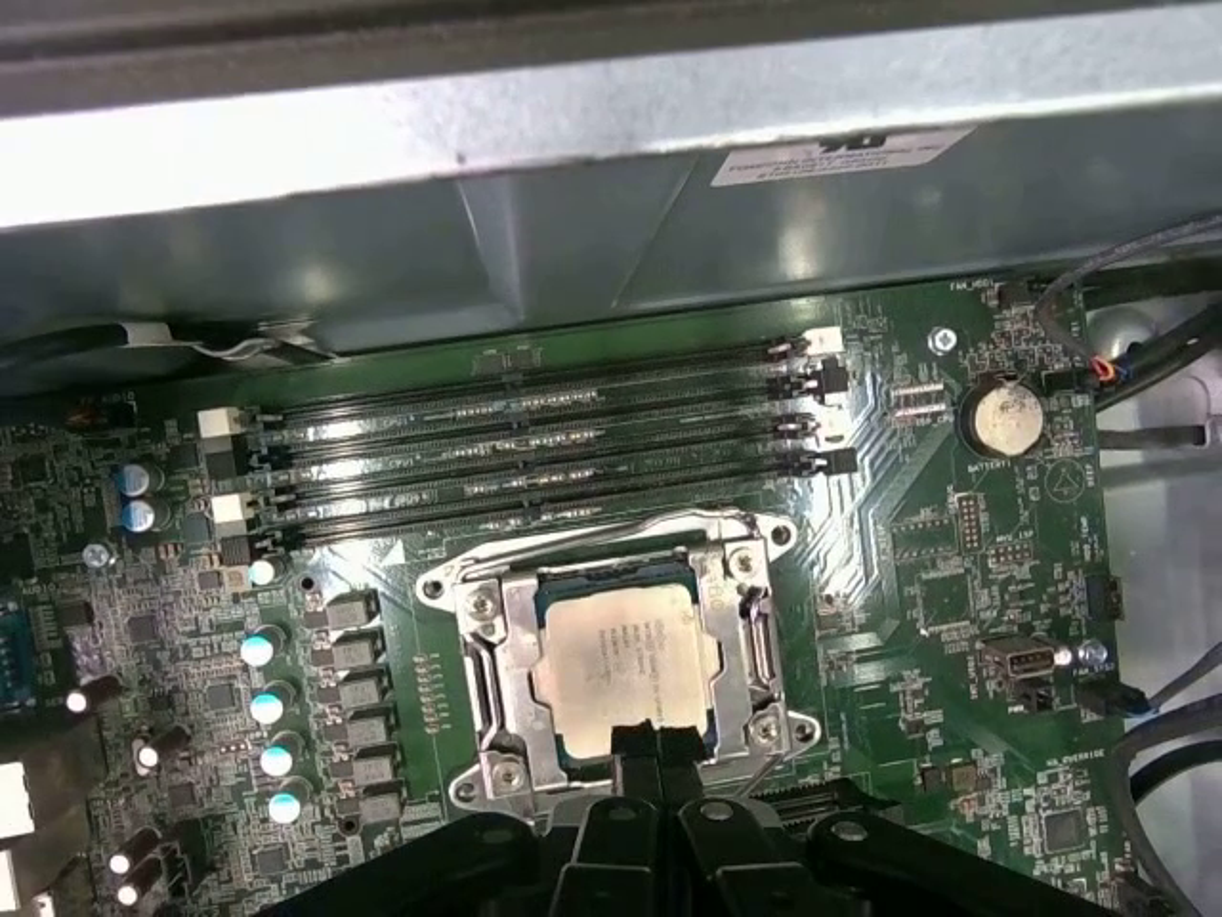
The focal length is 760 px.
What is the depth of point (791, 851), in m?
0.101
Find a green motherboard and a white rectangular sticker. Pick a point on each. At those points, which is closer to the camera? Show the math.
Green motherboard: at (948, 554), depth ≈ 21.3 cm
White rectangular sticker: at (808, 167), depth ≈ 9.7 cm
Compare the depths: 9.7 < 21.3
Closer to the camera: white rectangular sticker
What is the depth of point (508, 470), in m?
0.200
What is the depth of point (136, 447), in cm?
19.3
